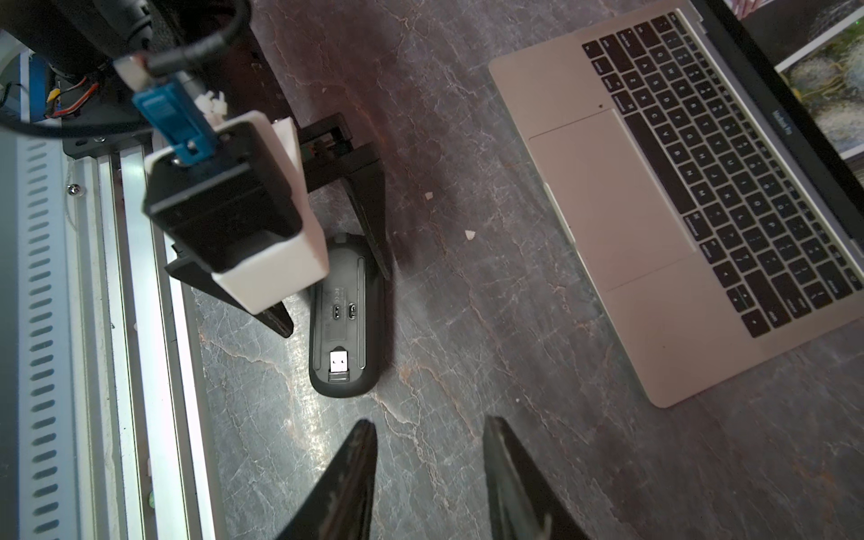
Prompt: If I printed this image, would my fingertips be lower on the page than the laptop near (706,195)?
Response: Yes.

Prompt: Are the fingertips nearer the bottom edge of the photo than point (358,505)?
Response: No.

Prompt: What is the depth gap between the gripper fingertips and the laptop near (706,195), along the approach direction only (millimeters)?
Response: Around 194 mm to go.

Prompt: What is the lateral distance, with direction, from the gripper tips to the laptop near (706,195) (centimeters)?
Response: About 23.6 cm to the right.

